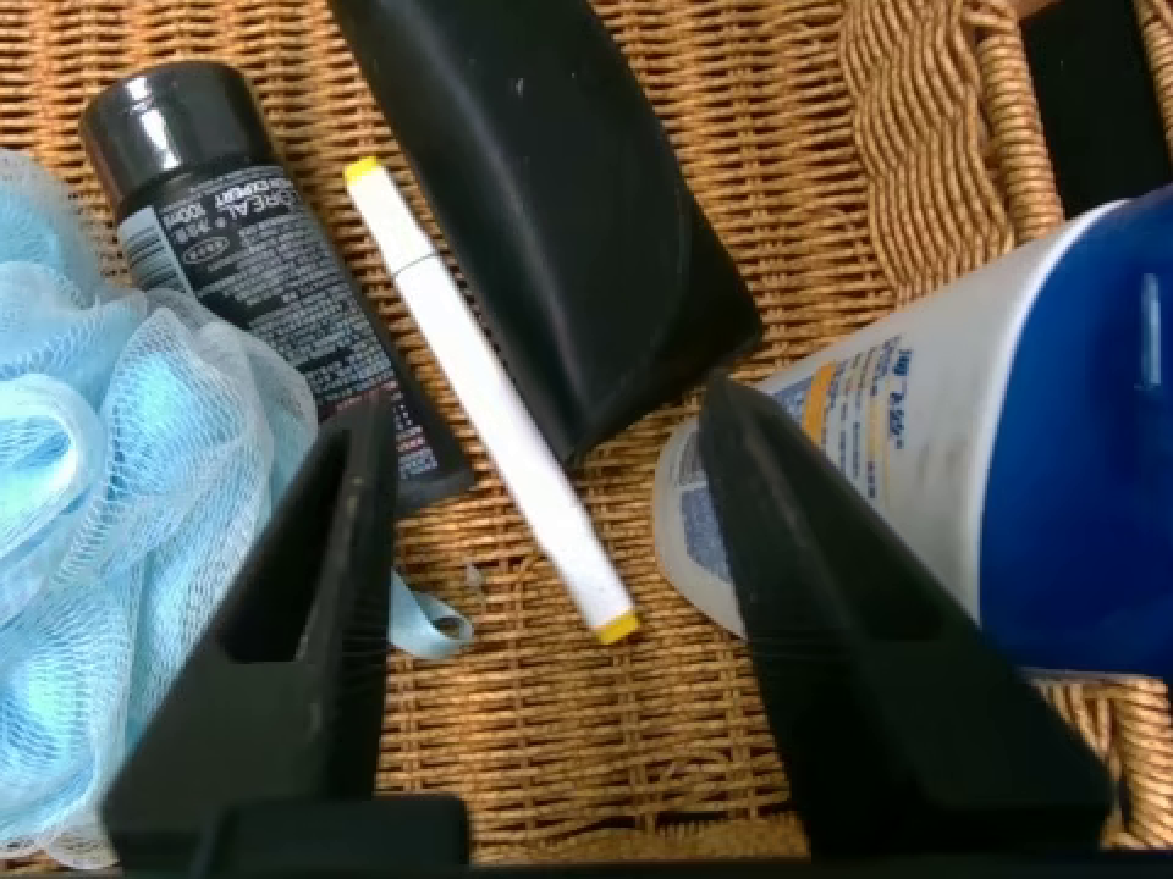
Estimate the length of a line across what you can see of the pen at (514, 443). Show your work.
Actual size ≈ 15.7 cm
Endpoints: (359, 163), (622, 637)
Apparent size = √((622 − 359)² + (637 − 163)²) = 542 px
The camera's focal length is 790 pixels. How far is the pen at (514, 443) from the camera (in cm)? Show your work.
Depth = focal length × actual size / apparent size = 790 × 15.7 / 542 = 22.9 cm
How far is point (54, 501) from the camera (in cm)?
12.6
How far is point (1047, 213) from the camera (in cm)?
17.6
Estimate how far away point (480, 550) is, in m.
0.227
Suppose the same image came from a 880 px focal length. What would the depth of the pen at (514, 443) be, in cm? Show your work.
Depth = focal length × actual size / apparent size = 880 × 15.7 / 542 = 25.5 cm
